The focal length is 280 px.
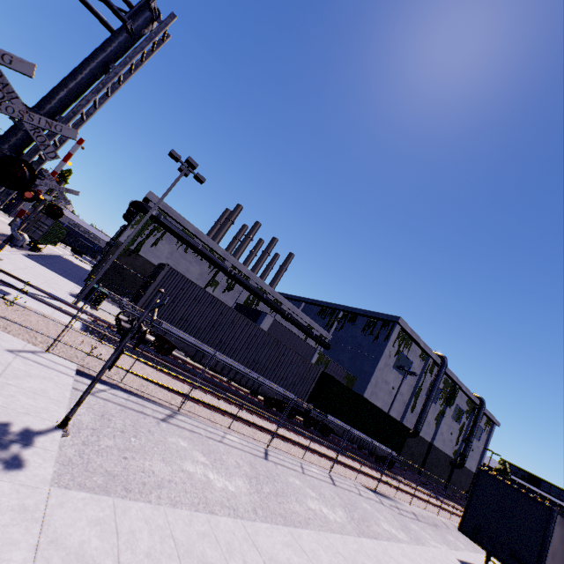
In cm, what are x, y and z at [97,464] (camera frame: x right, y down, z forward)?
(-341, 337, 520)

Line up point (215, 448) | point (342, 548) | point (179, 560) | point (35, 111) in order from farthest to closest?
1. point (215, 448)
2. point (342, 548)
3. point (35, 111)
4. point (179, 560)

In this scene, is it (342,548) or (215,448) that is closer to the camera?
(342,548)

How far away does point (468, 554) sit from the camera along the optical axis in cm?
1324

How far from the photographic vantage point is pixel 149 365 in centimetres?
1156

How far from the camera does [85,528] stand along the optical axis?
337cm

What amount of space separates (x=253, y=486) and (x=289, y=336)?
868 inches

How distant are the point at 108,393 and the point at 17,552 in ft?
17.5

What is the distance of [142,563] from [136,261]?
29.3 meters

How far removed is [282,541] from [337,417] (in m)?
16.6

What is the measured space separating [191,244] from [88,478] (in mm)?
27117

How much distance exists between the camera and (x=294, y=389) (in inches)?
728

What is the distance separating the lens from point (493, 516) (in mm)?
11516

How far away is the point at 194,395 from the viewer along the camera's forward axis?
11586 millimetres

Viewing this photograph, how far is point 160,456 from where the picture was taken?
6.45m

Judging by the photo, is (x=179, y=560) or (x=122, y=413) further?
(x=122, y=413)

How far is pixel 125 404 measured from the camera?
755cm

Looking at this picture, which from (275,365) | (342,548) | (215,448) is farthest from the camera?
(275,365)

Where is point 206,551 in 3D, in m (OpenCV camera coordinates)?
(-1.10, 3.94, 4.13)

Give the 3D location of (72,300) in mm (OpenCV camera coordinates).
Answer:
(-11295, 1023, 15219)

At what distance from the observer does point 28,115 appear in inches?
235

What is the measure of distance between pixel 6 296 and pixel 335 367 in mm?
30444

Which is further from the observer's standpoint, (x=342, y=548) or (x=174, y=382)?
(x=174, y=382)
